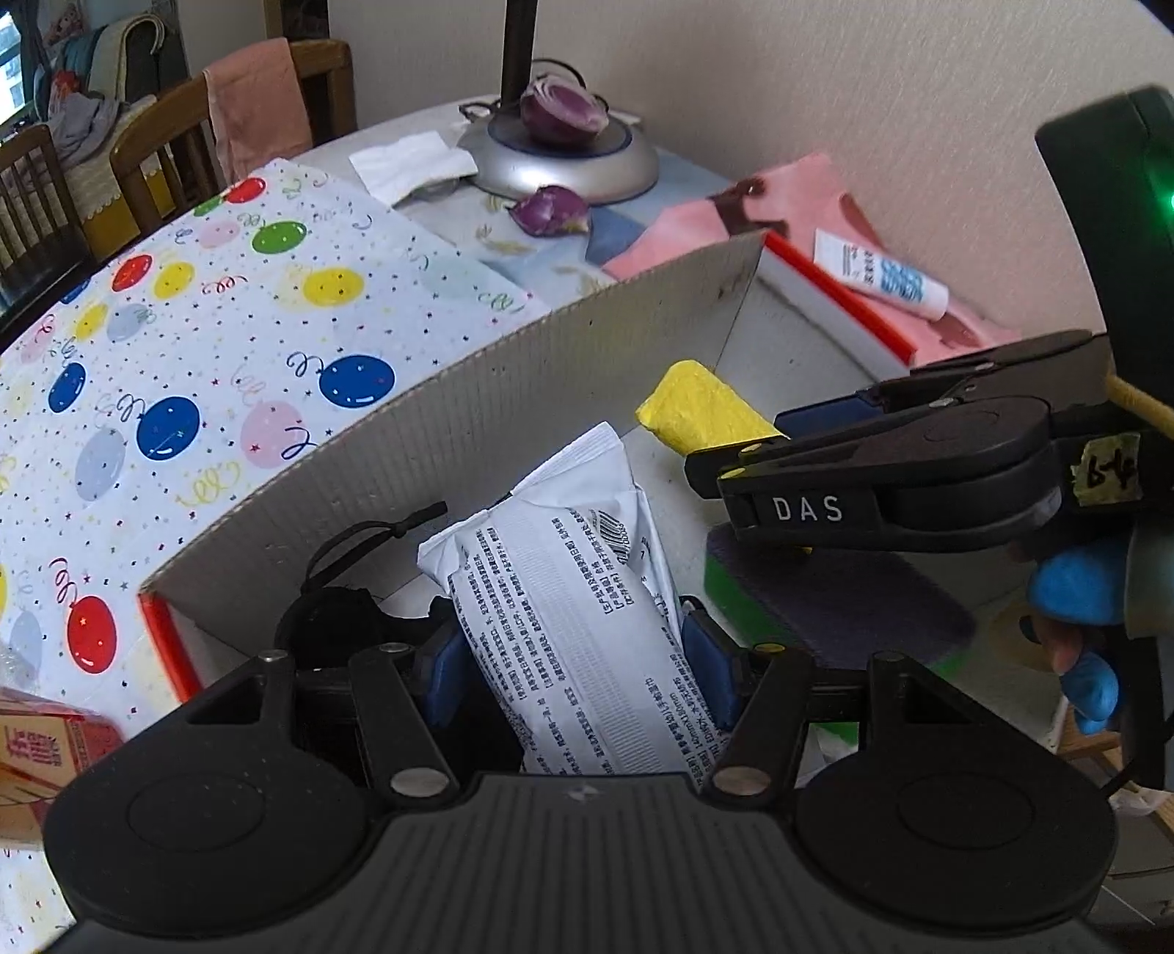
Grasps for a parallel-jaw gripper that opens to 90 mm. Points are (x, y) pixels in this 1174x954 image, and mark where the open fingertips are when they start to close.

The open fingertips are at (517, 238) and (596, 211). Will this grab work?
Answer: Yes

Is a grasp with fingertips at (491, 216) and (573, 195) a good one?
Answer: No

